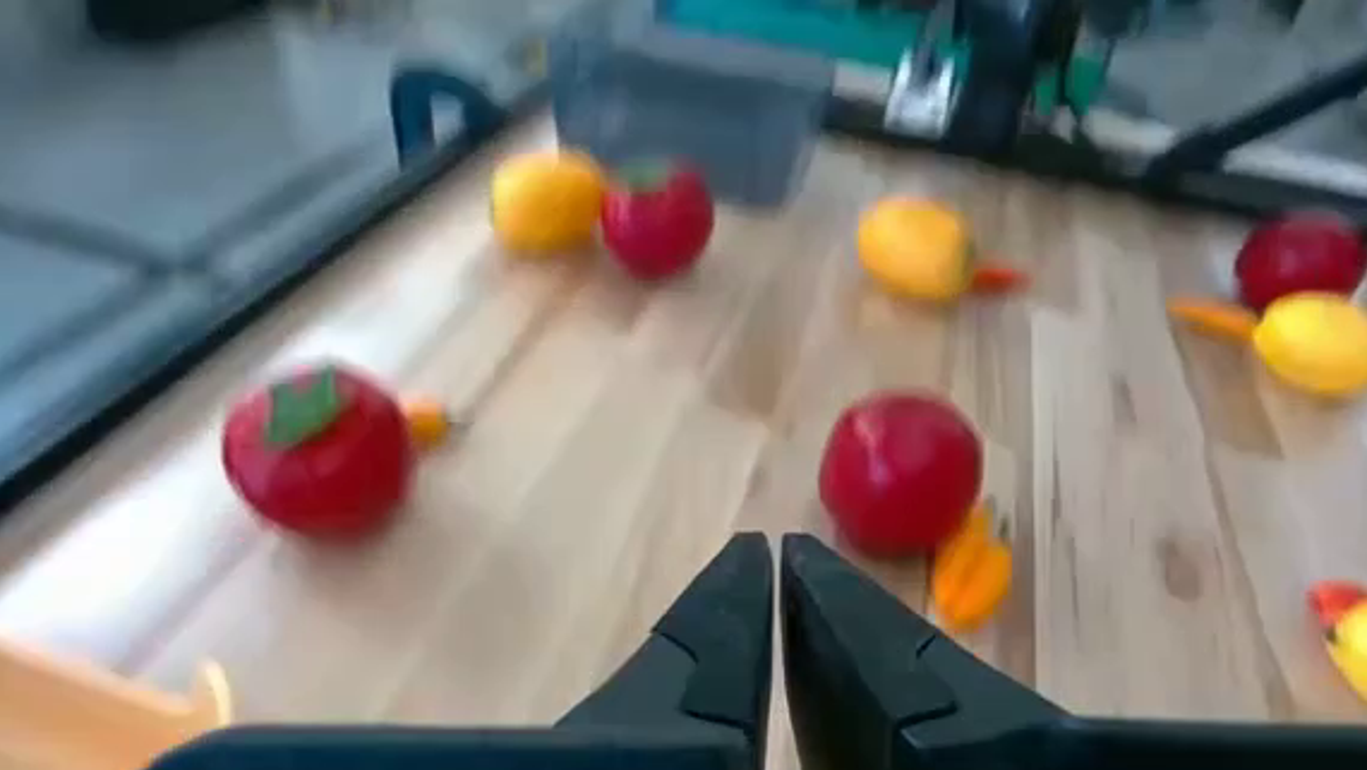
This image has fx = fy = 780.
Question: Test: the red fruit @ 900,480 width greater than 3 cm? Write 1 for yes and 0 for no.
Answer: 1

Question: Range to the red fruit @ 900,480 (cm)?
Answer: Close to 30.6 cm.

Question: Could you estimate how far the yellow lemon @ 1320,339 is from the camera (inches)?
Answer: 16.9 in or so.

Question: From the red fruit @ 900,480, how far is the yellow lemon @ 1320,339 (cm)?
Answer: Straight line: 30.3 cm.

